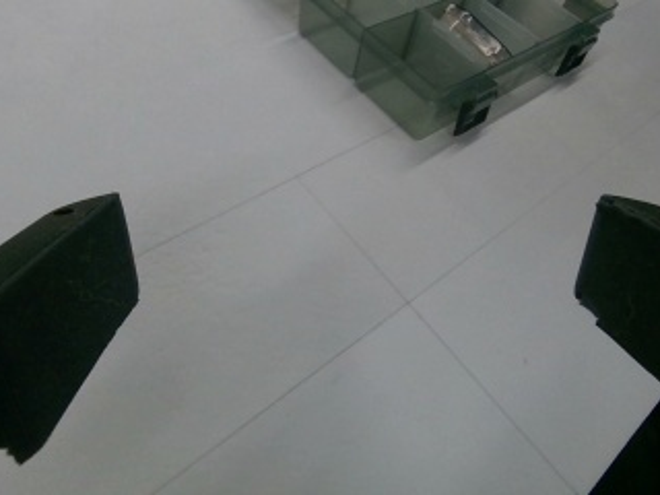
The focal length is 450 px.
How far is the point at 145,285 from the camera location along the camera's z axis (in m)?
0.20

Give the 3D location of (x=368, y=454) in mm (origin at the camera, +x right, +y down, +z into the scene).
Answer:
(15, 84, 180)

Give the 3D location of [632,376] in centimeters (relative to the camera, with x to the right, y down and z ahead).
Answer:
(14.7, 6.3, 21.8)

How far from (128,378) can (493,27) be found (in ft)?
0.99

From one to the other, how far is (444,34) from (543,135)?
95 mm

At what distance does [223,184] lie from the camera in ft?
0.78

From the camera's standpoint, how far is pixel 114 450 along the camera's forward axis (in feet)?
0.54

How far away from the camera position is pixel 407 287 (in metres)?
0.22

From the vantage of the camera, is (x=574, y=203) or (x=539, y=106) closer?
(x=574, y=203)

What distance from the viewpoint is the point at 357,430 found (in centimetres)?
18.4

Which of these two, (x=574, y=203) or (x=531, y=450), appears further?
(x=574, y=203)

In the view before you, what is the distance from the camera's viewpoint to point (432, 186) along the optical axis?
0.26 m

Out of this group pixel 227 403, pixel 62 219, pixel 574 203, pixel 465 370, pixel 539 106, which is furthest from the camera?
pixel 539 106

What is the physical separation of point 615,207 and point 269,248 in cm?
16.3

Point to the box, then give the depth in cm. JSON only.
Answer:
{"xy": [450, 52], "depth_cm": 28.0}

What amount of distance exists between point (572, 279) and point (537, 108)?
0.449ft

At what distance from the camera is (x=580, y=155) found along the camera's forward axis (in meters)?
0.30

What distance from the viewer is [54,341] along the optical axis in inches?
2.63
